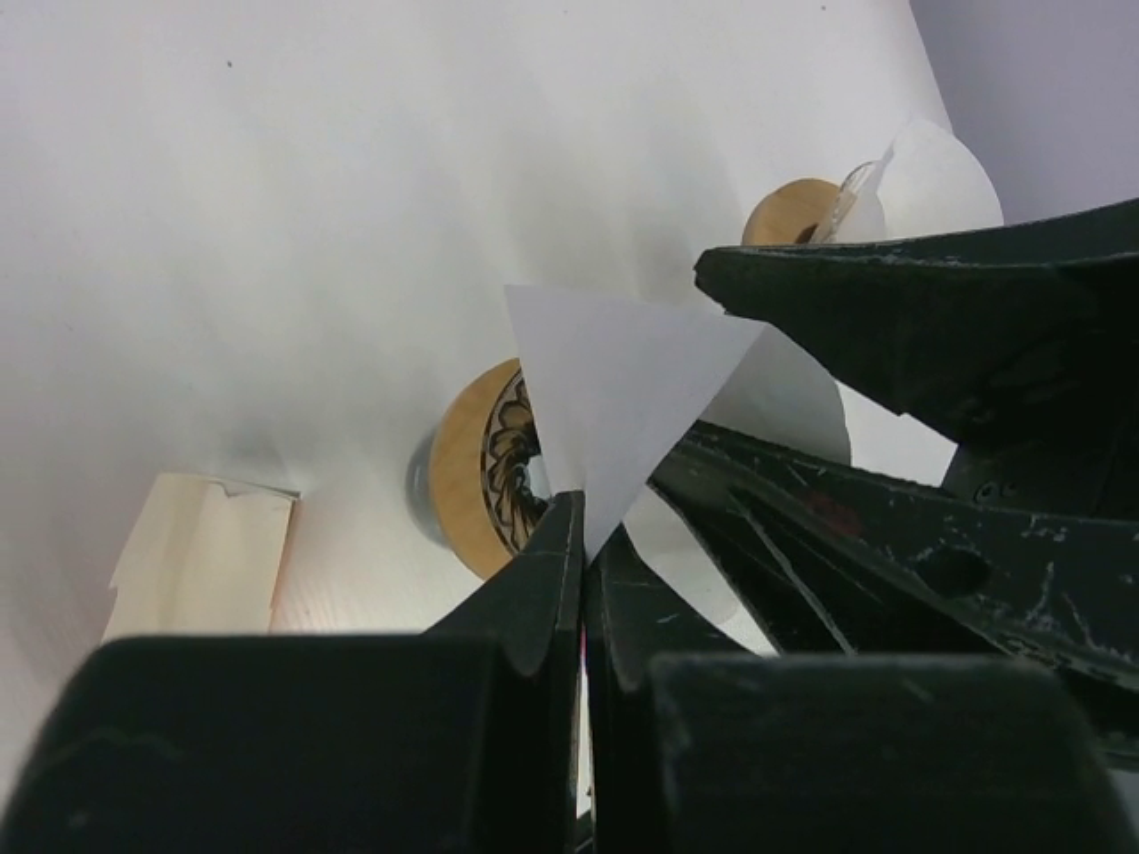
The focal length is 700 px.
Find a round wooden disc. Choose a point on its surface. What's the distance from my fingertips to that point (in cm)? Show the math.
Where the fingertips would meet: at (583, 517), depth: about 14.9 cm
Round wooden disc: at (484, 445), depth: about 32.2 cm
Forward = object depth - fingertip depth = 32.2 - 14.9 = 17.3 cm
Right of the fingertips: about -4.4 cm
Down from the fingertips: about -1.1 cm
Distance = sqrt(forward^2 + right^2 + down^2) = sqrt(17.3^2 + (-4.4)^2 + (-1.1)^2) = 17.9 cm
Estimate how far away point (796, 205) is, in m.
0.42
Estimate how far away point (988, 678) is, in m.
0.03
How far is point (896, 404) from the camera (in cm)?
16.7
